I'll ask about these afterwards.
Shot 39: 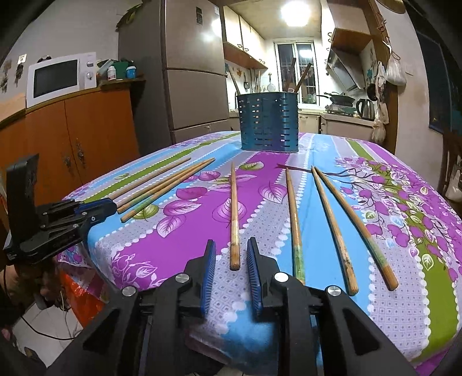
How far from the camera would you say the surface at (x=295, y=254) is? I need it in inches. About 4.7 inches.
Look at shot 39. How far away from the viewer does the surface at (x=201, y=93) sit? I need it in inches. Roughly 37.3 inches.
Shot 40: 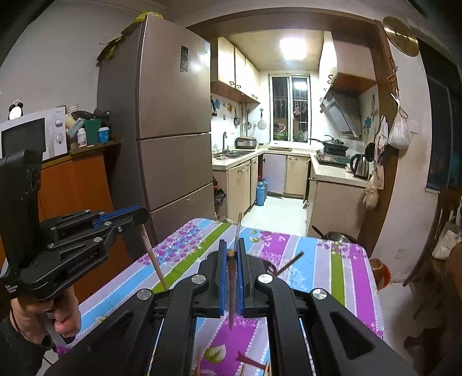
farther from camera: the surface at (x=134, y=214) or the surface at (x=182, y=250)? The surface at (x=182, y=250), it's more distant.
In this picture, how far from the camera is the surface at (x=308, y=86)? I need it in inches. 102.7 inches or so.
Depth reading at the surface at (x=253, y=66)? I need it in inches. That's 93.0 inches.
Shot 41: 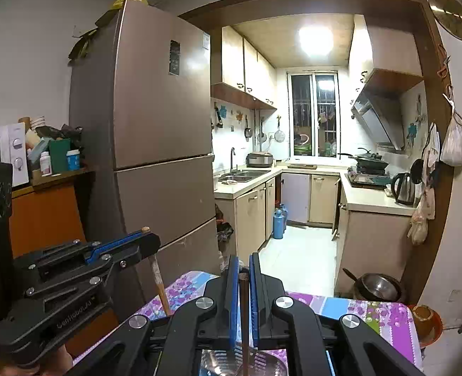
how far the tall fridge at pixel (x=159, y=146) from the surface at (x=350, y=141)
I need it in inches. Around 111.5 inches, point to point.
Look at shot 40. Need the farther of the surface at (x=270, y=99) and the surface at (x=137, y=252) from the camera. Farther: the surface at (x=270, y=99)
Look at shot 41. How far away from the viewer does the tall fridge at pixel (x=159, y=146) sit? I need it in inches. About 32.4 inches from the camera.
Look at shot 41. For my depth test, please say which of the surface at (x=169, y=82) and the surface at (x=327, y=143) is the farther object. The surface at (x=327, y=143) sits farther back.
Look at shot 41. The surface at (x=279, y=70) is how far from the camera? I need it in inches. 116.9 inches, roughly.
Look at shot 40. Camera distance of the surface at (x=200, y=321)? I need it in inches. About 13.3 inches from the camera.
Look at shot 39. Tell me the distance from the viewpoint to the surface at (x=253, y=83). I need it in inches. Approximately 115.2 inches.
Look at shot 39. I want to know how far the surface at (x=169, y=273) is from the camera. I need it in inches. That's 4.4 inches.
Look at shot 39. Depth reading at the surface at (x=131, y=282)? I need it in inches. It's 4.4 inches away.
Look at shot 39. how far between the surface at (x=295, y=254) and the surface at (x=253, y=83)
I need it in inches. Around 142.2 inches.
